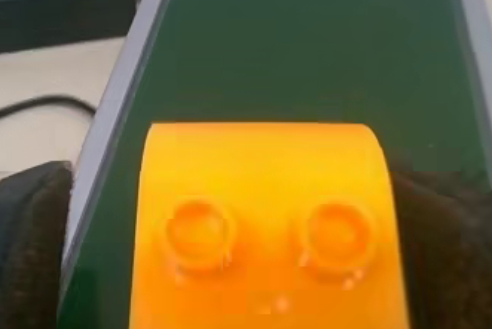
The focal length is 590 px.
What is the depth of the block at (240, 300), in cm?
7.5
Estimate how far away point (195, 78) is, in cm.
15.7
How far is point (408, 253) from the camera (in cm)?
8.9
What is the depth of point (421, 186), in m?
0.088
